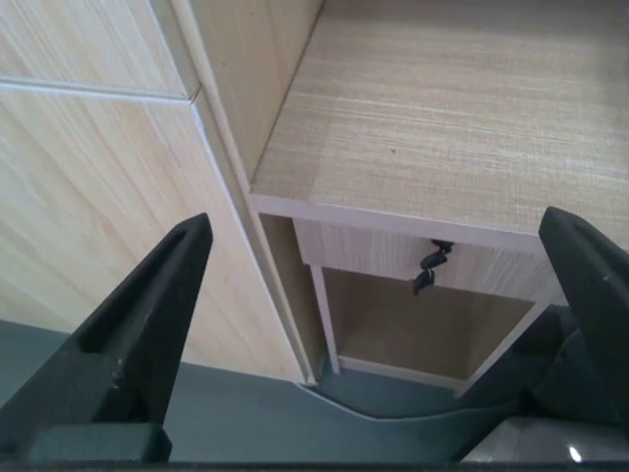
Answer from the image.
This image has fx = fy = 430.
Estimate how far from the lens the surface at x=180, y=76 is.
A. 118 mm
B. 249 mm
B
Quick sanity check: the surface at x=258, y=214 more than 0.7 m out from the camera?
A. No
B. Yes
A
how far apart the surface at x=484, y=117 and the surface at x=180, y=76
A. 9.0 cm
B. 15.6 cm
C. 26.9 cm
C
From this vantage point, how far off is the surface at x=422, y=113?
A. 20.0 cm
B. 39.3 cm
B
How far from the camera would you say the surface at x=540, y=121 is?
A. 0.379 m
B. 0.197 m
A
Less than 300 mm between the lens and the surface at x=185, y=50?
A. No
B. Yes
B
